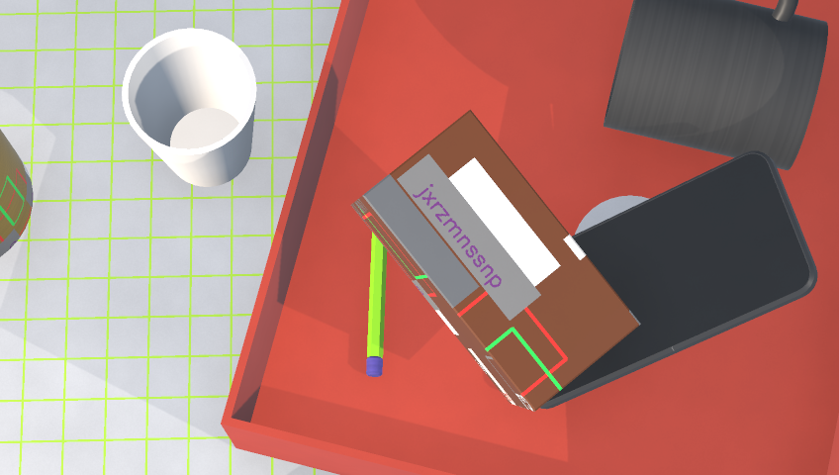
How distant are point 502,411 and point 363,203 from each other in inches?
6.16

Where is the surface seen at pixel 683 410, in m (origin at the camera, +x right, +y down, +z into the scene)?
(0.136, 0.089, 0.925)

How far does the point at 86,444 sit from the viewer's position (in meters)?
0.923

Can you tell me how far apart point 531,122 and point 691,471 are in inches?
8.02

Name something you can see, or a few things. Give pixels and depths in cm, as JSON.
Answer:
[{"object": "phone", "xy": [697, 263], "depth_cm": 88.1}, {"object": "cup", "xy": [193, 104], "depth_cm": 96.1}]

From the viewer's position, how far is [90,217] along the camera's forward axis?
0.955m

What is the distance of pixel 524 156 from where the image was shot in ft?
3.153

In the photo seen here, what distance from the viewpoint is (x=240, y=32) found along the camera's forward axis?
0.983 metres

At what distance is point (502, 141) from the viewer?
964mm

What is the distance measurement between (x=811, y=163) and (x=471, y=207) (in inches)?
9.29

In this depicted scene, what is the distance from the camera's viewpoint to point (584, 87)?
3.188 ft

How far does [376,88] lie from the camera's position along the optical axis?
3.187 feet

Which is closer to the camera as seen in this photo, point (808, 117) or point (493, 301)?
point (493, 301)

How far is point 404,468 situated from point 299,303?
5.23 inches

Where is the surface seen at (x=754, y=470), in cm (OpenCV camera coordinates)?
(17.1, 11.9, 91.6)

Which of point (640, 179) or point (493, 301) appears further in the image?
point (640, 179)

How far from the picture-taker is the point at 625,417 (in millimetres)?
924

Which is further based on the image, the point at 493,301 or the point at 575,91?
the point at 575,91
